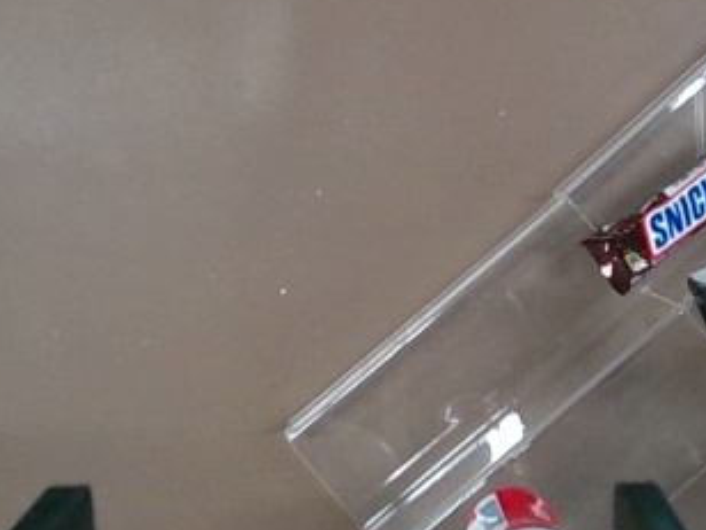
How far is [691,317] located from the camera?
577 mm

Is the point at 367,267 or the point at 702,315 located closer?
the point at 702,315

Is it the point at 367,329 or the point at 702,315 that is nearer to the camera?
the point at 702,315

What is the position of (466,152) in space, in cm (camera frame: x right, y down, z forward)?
(7.5, -7.4, 59.5)

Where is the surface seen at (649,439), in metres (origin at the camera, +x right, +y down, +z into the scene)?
(0.193, 0.113, 0.592)

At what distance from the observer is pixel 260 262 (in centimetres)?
60.3

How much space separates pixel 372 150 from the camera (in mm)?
596

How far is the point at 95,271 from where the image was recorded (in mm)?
608

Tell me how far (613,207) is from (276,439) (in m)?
0.268

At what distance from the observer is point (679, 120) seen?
0.581 meters

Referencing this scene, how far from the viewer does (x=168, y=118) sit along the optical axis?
1.963 ft

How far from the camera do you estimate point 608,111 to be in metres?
0.590

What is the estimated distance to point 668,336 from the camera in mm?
583

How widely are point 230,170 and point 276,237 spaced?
53 mm

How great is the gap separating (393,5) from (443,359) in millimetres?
235

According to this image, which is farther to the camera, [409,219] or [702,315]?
[409,219]

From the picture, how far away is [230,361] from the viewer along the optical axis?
24.00 inches

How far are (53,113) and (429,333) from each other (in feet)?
0.929

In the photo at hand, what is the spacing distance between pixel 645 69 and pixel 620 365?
19.6cm

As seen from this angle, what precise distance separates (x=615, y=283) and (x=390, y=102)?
0.189m

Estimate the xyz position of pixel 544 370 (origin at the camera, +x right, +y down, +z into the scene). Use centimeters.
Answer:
(12.5, 6.8, 59.2)
